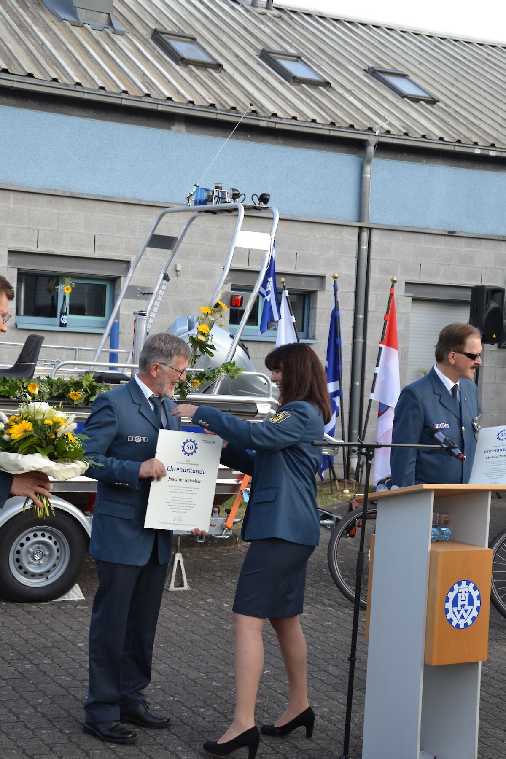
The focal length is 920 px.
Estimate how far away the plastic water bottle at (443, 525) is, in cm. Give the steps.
Edge pixels: (443, 512), (444, 542)
Real size across the view ≈ 13.3 cm
Size in pixels = √((444 − 443)² + (542 − 512)²) = 30 px
Distance = focal length × real size / size in pixels = 920 × 13.3 / 30 = 407.9 cm
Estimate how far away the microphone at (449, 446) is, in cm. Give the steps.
Edge pixels: (428, 429), (464, 460)
Real size across the view ≈ 22.6 cm
Size in pixels = √((464 − 428)² + (460 − 429)²) = 48 px
Distance = focal length × real size / size in pixels = 920 × 22.6 / 48 = 433.2 cm
